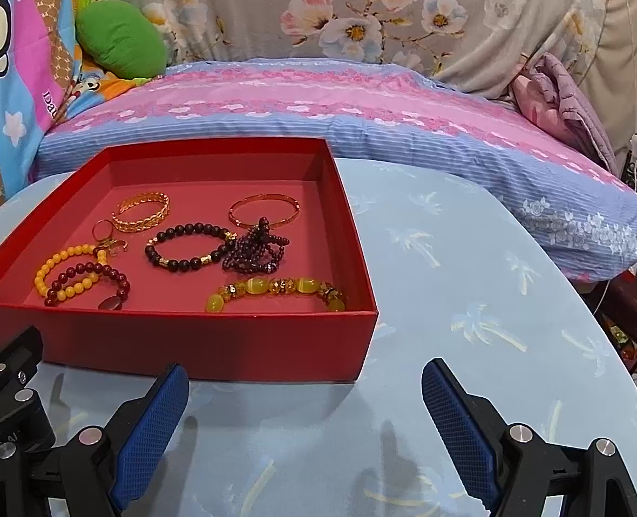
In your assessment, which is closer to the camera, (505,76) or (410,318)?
(410,318)

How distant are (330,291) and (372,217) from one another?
116 millimetres

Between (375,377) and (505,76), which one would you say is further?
(505,76)

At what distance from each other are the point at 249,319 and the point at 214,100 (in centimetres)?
54.6

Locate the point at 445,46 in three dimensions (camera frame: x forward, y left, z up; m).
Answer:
(0.976, -0.466, 0.777)

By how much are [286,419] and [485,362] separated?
0.12 m

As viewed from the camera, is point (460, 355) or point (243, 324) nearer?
point (243, 324)

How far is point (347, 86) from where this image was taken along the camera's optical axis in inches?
29.76

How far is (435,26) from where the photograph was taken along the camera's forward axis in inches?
36.28

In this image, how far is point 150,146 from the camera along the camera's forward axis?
303mm

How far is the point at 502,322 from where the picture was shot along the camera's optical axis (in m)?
0.20

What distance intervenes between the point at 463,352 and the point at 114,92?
0.87m

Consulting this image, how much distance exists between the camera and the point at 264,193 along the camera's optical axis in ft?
1.04

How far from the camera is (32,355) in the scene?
97 mm

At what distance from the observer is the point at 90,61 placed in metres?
0.64

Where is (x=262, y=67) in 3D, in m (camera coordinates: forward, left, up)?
(0.920, 0.169, 0.604)

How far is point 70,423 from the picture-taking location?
0.393 ft

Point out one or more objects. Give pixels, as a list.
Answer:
- small gold ring (104, 231)
